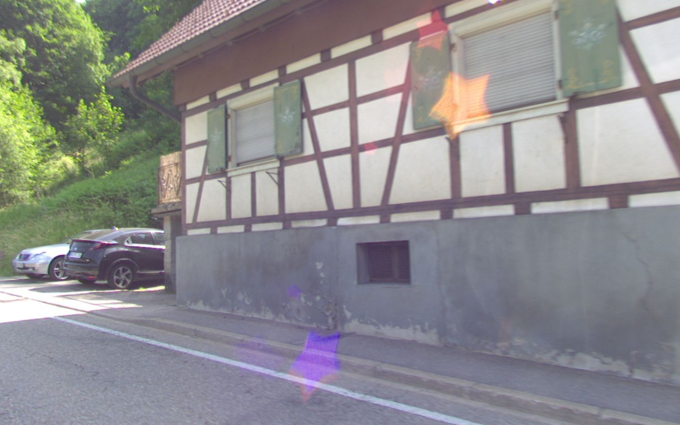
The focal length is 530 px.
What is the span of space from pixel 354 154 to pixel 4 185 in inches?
1241

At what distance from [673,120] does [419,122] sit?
2.48m

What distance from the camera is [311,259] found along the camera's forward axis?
701 centimetres

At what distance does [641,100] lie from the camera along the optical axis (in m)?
4.72

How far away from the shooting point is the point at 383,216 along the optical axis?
252 inches

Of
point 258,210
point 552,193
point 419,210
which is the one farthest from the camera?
point 258,210

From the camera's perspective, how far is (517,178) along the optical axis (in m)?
5.34

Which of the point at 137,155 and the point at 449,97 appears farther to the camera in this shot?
the point at 137,155

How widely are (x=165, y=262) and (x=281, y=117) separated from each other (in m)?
6.89

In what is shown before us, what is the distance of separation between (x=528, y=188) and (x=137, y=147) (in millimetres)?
35740

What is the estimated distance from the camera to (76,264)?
487 inches

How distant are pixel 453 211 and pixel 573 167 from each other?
4.23 feet

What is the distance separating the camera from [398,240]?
20.2ft

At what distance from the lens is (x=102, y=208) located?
19.3 metres

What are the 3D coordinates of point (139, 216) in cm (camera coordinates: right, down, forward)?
(-717, 12, 1855)

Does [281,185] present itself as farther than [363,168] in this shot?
Yes

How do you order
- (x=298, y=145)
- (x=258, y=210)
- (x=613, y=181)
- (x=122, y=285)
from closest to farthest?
(x=613, y=181), (x=298, y=145), (x=258, y=210), (x=122, y=285)

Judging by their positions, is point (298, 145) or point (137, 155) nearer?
point (298, 145)

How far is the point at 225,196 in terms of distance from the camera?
27.6 feet

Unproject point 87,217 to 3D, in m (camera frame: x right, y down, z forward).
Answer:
(-9.02, 0.19, 18.48)

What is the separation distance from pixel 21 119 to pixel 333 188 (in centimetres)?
3769

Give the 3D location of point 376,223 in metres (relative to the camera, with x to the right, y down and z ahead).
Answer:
(0.44, 0.13, 6.45)

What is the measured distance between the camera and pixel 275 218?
7.66 m
